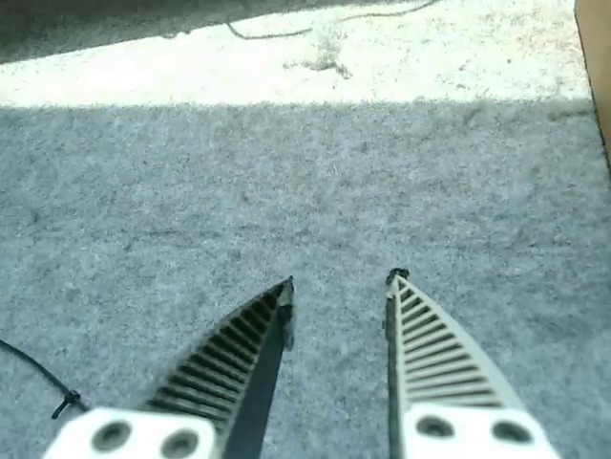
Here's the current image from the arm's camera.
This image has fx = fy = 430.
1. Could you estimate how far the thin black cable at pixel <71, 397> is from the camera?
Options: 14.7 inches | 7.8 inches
7.8 inches
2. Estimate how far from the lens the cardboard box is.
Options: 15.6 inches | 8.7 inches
8.7 inches
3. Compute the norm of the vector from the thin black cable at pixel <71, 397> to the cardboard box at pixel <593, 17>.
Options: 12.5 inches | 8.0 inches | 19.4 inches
12.5 inches
